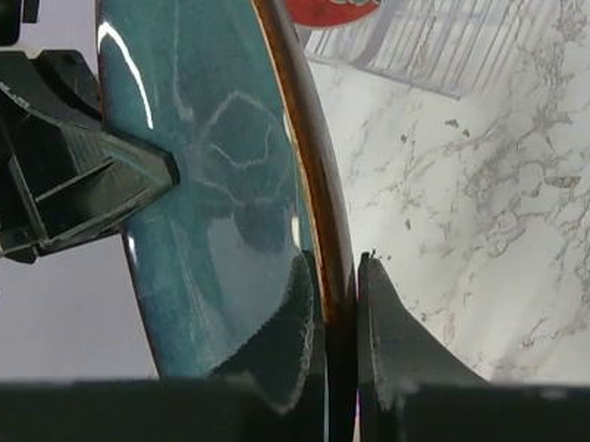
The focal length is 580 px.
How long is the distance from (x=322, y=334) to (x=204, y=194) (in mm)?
148

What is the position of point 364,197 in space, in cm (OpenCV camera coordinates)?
(6.7, -2.3, 54.3)

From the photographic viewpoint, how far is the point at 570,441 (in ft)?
0.103

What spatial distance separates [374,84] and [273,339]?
51.8 cm

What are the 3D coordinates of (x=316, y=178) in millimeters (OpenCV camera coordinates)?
(4, -8, 109)

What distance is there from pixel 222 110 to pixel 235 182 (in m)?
0.026

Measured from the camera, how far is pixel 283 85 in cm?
11.3

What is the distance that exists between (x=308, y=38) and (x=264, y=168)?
1.933ft

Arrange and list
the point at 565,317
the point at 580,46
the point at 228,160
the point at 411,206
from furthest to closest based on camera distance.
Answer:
the point at 411,206 → the point at 580,46 → the point at 565,317 → the point at 228,160

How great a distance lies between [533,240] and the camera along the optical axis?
1.190 feet

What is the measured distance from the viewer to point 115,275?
83.5 centimetres

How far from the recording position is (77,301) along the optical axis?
828 mm

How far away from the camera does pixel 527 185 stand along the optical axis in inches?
14.88

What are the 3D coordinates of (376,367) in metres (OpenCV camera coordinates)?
(0.011, 0.020, 0.080)

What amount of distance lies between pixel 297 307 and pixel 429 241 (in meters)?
0.358

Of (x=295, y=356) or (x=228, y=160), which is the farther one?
(x=228, y=160)

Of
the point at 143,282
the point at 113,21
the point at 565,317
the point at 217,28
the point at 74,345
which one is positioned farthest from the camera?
the point at 74,345

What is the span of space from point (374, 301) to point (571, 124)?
30.9 centimetres

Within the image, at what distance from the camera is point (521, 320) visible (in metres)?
0.356

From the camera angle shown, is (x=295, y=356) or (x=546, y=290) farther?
(x=546, y=290)

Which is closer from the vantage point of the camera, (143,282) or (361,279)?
(361,279)

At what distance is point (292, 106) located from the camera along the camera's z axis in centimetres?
11.2

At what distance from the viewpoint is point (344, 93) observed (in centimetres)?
62.8
